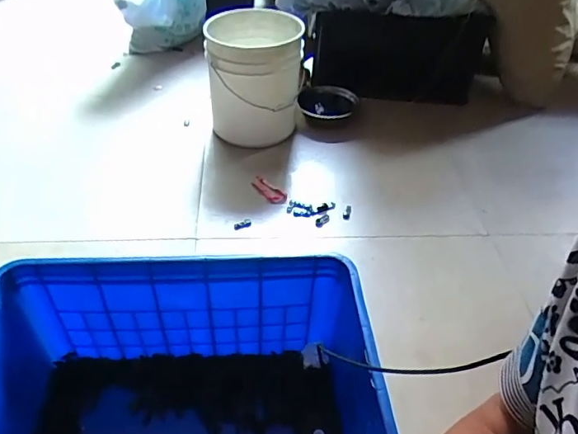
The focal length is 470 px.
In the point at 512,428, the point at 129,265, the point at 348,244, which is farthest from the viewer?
the point at 348,244

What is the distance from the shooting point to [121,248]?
50.74 inches

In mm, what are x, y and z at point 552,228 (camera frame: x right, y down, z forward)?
(700, 33, 1301)

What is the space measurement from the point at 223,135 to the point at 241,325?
954 millimetres

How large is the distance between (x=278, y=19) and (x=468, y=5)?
0.59m

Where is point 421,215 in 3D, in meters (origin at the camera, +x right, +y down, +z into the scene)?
(0.376, -0.002, 1.369)

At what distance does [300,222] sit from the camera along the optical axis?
135.0cm

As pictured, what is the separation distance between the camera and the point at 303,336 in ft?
3.14

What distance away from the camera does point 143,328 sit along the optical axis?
2.953ft

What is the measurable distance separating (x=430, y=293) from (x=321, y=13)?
955 millimetres

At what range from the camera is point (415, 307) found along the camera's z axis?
1112mm

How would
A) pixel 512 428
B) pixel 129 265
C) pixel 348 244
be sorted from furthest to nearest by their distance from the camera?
pixel 348 244, pixel 129 265, pixel 512 428

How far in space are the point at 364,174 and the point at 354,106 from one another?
339 mm

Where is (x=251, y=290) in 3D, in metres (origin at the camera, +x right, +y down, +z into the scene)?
(-0.068, 0.132, 0.834)

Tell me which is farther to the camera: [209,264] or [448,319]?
[448,319]

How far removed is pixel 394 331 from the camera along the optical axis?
106.7cm

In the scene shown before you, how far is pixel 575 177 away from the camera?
144.5cm

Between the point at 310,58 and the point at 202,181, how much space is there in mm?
686

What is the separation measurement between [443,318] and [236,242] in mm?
563

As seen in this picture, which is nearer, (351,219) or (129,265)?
(129,265)

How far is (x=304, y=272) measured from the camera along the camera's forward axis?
828mm

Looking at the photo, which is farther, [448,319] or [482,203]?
[482,203]

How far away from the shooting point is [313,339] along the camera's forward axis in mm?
953
